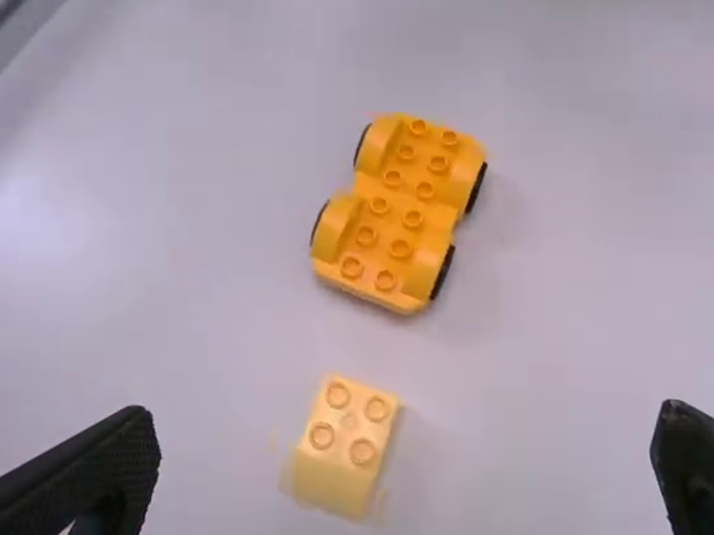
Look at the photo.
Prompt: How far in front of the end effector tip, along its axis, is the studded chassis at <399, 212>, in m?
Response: Only counting the approach direction, the studded chassis at <399, 212> is forward of the fingertip plane by 0.146m.

